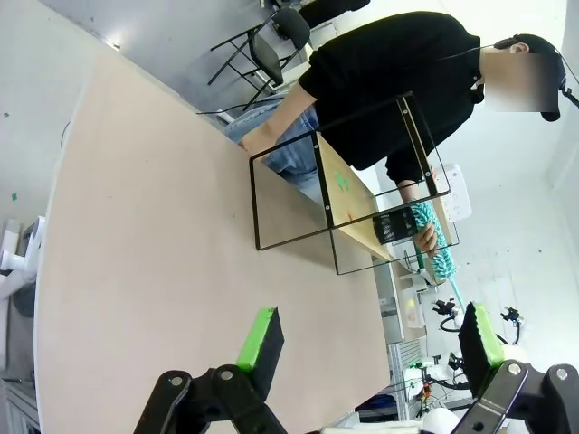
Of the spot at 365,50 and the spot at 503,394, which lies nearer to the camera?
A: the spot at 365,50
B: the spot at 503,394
B
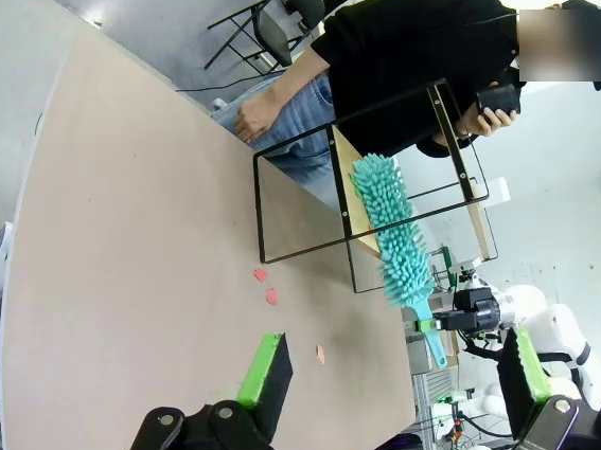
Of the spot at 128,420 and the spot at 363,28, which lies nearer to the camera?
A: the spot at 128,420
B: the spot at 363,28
A
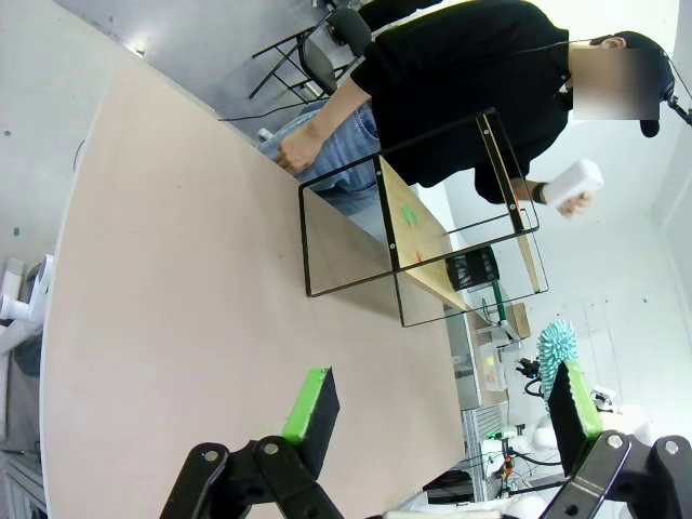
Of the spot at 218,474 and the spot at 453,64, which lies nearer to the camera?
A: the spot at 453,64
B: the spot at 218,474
B
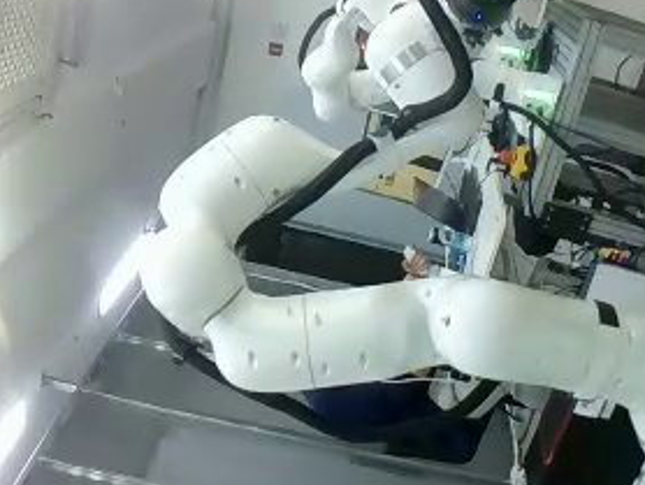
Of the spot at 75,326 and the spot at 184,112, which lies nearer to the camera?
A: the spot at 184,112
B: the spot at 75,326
B
